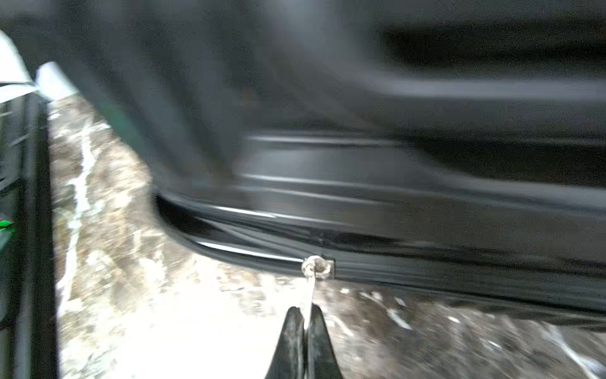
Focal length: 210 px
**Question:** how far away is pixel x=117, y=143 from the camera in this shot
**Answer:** It's about 12.0 inches away.

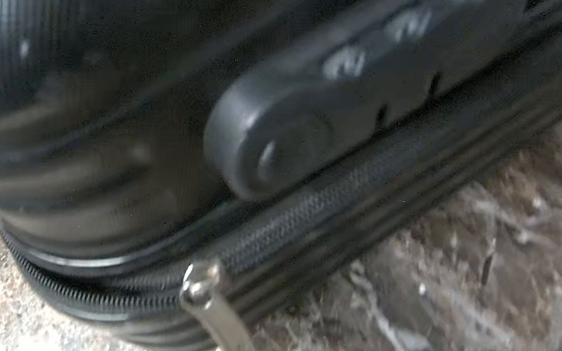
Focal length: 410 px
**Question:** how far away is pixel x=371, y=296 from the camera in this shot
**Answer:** It's about 9.3 inches away.

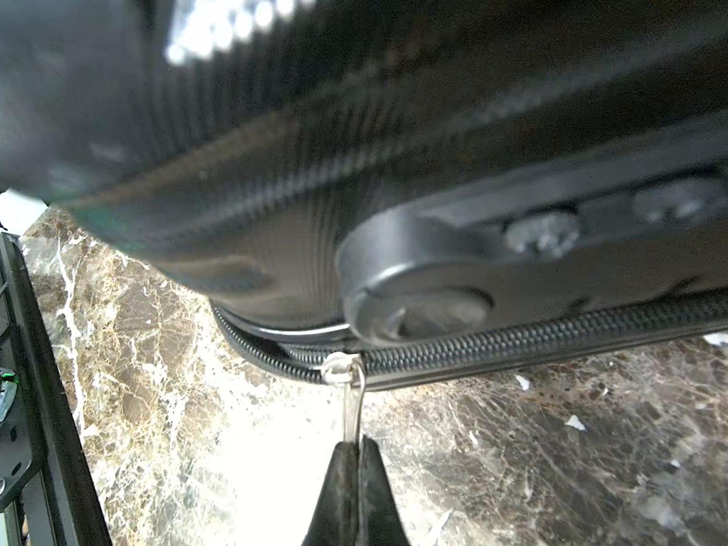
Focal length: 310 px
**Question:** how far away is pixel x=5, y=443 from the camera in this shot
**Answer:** It's about 9.9 inches away.

